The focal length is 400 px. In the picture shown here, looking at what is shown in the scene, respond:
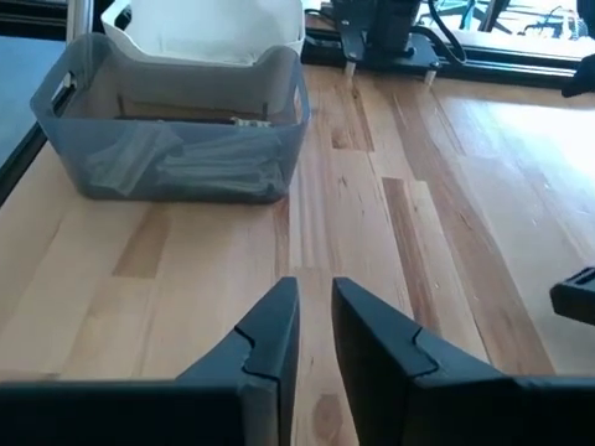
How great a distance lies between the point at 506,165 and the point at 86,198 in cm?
40.2

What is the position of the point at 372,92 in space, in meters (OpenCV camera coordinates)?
(0.091, -0.159, 0.493)

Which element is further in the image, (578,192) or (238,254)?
(578,192)

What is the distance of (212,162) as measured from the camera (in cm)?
30.5

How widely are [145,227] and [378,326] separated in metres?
0.266

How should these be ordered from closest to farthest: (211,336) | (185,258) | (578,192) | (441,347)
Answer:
(441,347) → (211,336) → (185,258) → (578,192)

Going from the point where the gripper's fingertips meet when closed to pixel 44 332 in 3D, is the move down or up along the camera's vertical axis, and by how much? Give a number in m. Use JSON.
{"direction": "down", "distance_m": 0.048}

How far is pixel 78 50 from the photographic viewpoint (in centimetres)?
34.7

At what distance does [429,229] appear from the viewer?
34.2 cm

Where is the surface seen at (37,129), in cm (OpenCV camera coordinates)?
(-24.6, -8.9, 36.8)

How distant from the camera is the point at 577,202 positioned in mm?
392

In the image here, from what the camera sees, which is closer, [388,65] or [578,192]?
[578,192]

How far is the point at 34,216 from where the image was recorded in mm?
299

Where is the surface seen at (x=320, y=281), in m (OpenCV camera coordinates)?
(0.016, 0.043, 0.292)

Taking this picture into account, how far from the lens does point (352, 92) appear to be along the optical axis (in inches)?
19.19

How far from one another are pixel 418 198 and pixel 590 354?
169 mm

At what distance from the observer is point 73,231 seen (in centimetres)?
29.4

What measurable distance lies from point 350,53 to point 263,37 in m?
0.118

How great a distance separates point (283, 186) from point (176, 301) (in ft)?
0.421

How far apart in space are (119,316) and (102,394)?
9.60 inches

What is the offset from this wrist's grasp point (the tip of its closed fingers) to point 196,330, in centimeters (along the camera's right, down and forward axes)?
(-7.1, 4.9, 14.4)

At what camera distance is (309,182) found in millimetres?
365

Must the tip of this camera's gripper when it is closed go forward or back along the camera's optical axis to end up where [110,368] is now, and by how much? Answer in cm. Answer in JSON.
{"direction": "forward", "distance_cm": 12.0}

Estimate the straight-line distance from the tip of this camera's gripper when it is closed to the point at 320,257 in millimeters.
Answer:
198

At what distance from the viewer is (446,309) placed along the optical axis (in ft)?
0.950

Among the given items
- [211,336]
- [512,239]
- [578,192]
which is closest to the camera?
[211,336]

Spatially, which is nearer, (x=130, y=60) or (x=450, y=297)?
(x=450, y=297)
